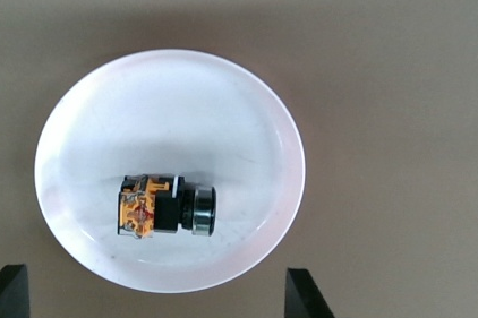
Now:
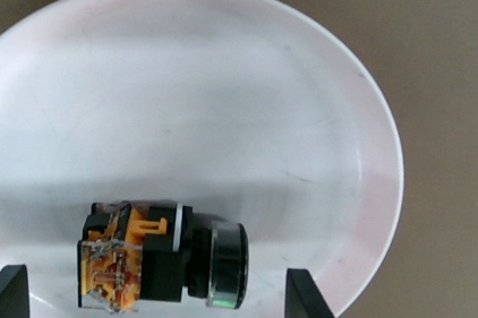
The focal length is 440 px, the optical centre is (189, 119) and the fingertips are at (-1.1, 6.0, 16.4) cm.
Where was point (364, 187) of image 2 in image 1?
[286, 164]
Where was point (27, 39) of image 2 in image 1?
[93, 80]
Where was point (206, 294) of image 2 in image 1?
[191, 226]
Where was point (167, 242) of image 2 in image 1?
[169, 193]
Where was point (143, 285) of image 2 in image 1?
[155, 220]
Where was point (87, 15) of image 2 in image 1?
[125, 67]
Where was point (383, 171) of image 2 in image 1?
[295, 157]
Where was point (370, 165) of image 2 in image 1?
[288, 151]
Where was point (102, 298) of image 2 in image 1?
[131, 228]
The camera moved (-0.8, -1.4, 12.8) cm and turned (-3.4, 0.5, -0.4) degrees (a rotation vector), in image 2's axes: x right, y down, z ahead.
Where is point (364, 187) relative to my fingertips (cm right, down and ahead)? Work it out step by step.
Match in image 1: (286, 164)
Lens distortion: small
Without the rotation = (286, 164) rotated by (3.4, -0.5, 0.4) degrees = (281, 138)
Disparity in x = 281 − 364 = -83 px
Pixels from centre = 281 − 189 = 92 px
Depth = (focal length × move right − pixels from centre × move ahead) / disparity = (440 × (-0.8) − 92 × 12.8) / (-83) = (-352 − 1177.6) / (-83) = -1529.6 / (-83) = 18.4 cm
Right of the camera = (x − centre x) × depth / focal length = (364 − 189) × 18.4 / 440 = 7.3 cm
Down from the camera = (y − centre y) × depth / focal length = (187 − 119) × 18.4 / 440 = 2.8 cm
From the fingertips = (right, down, depth) − fingertips = (7.3, 2.8, 18.4) − (-1.1, 6.0, 16.4) = (8.4, -3.2, 2.0) cm
Between the fingers? no
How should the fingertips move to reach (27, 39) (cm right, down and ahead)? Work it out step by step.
Match in image 1: (93, 80)
Lens distortion: small
Without the rotation = (93, 80) rotated by (3.4, -0.5, 0.4) degrees = (89, 53)
Disparity in x = 89 − 27 = 62 px
Pixels from centre = 89 − 189 = -100 px
Depth = (focal length × move right − pixels from centre × move ahead) / disparity = (440 × (-0.8) − (-100) × 12.8) / 62 = (-352 − (-1280)) / 62 = 928 / 62 = 15.0 cm
Right of the camera = (x − centre x) × depth / focal length = (27 − 189) × 15.0 / 440 = -5.5 cm
Down from the camera = (y − centre y) × depth / focal length = (39 − 119) × 15.0 / 440 = -2.7 cm
From the fingertips = (right, down, depth) − fingertips = (-5.5, -2.7, 15.0) − (-1.1, 6.0, 16.4) = (-4.4, -8.7, -1.4) cm
Between the fingers? no
